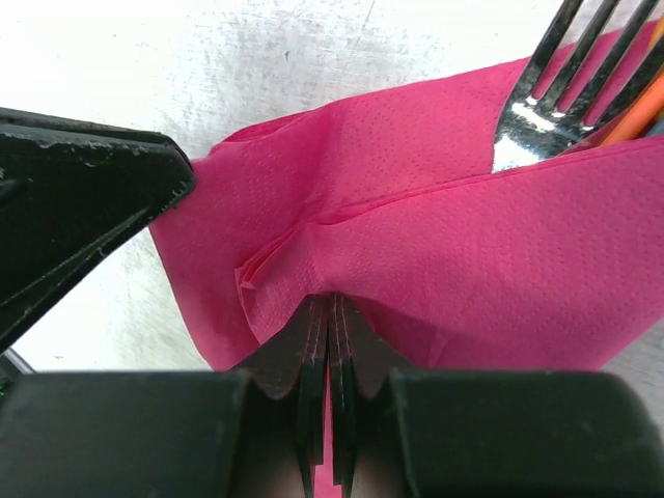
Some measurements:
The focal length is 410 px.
Give the 3D distance separating the spot at pixel <39, 261> and the fork at <550, 93>. -> I'd say 12.9 cm.
Which object, the spot at pixel <517, 323> or the spot at pixel <39, 261>, has more distance to the camera? -> The spot at pixel <517, 323> sits farther back.
How much farther off is the spot at pixel <445, 272> than the fork at <550, 93>? -> My estimate is 2.0 cm.
How far is the spot at pixel <169, 297> located from the spot at pixel <151, 16>? -> Around 13.5 cm.
Which is further off, the spot at pixel <169, 297> or the spot at pixel <151, 16>? -> The spot at pixel <169, 297> is the farther one.
distance from camera to the spot at pixel <645, 34>? -> Around 9.1 cm.
What's the distance to the spot at pixel <435, 150> from the camera position? -> Around 12.3 cm.
Q: distance between the spot at pixel <435, 150> and the spot at pixel <445, 272>? -> The distance is about 3.7 cm.
